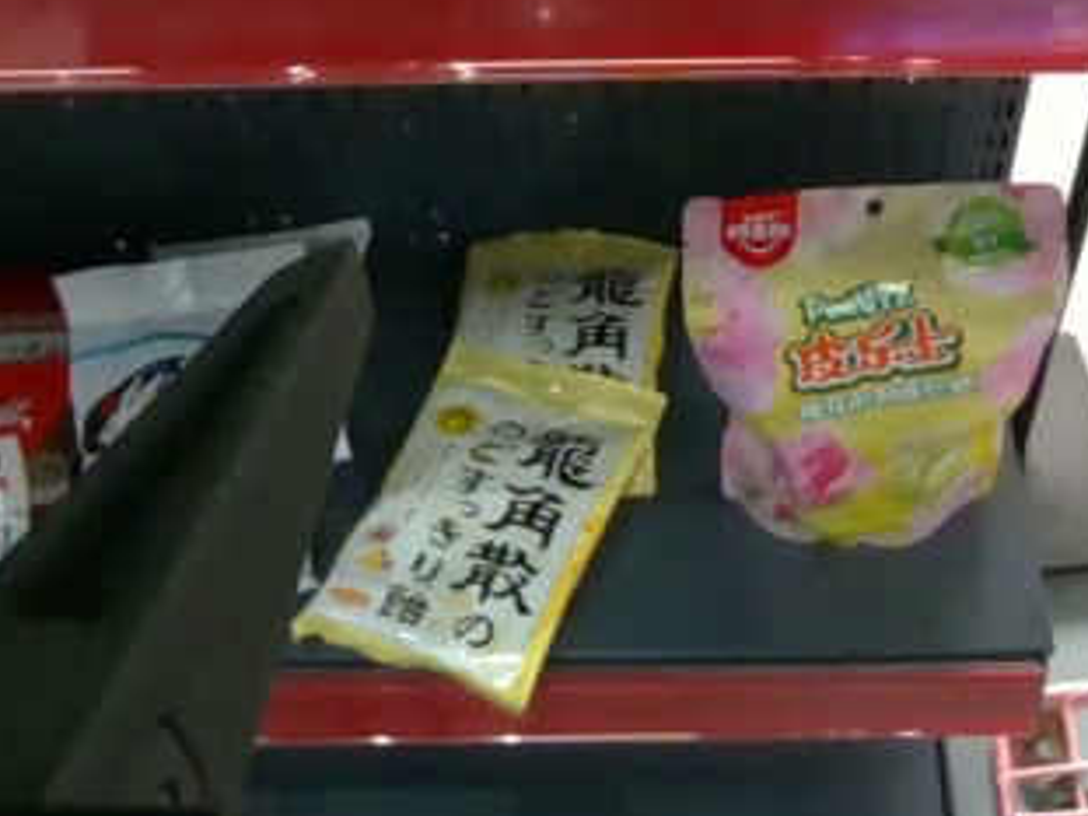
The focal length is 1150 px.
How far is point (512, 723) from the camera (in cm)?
57.3
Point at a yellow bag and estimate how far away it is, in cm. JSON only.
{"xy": [463, 555], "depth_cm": 58.2}
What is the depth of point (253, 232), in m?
0.747
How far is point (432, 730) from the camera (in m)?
0.579
